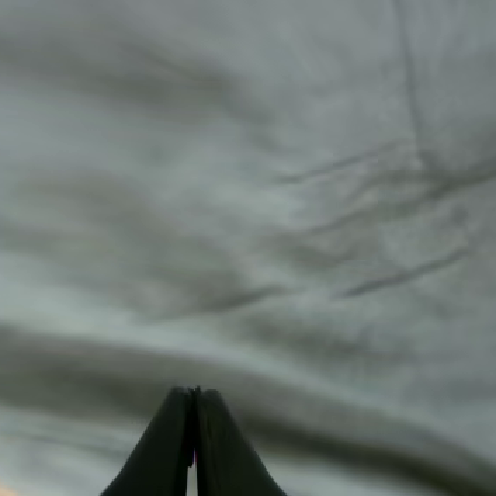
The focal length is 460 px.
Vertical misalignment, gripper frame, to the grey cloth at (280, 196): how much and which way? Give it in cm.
3.1 cm up

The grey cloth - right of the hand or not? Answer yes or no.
Yes

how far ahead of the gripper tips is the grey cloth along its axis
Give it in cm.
4.6 cm

